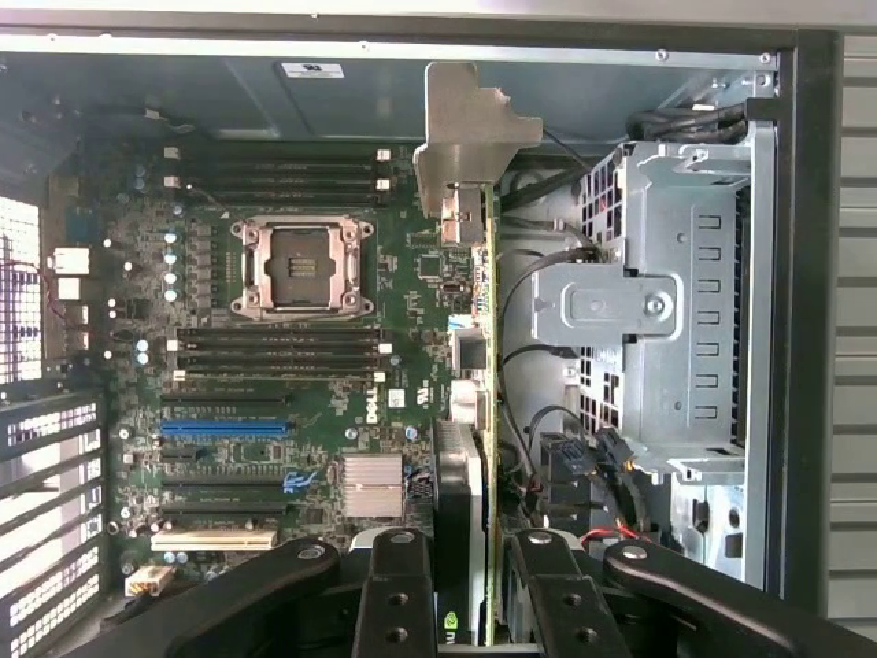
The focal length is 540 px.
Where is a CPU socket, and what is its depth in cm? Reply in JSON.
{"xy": [299, 263], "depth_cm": 38.9}
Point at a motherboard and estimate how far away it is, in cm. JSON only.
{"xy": [281, 295], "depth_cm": 38.9}
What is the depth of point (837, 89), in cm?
25.3
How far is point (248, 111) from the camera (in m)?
0.343
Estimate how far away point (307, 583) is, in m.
0.090
